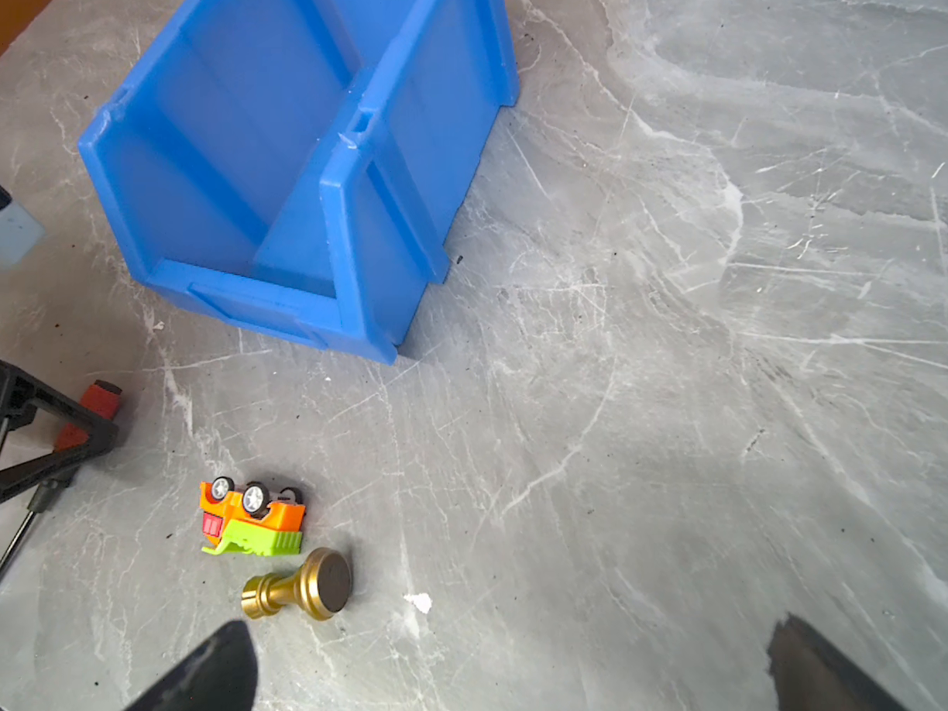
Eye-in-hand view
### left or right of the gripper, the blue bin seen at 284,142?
left

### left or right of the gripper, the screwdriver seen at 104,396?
left

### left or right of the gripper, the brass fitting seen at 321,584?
left

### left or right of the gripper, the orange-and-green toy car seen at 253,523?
left

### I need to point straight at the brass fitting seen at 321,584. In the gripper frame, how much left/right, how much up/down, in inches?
left 3.3, down 4.1

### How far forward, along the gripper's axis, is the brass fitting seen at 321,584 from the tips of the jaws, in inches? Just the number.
4.0

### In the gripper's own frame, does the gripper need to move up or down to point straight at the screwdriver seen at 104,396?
down

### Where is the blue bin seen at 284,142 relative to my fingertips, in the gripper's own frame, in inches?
left 5.9, up 1.8, forward 12.3

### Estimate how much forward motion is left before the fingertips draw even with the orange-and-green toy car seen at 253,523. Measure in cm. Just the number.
12.7

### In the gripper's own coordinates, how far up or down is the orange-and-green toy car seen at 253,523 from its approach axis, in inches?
down 3.7

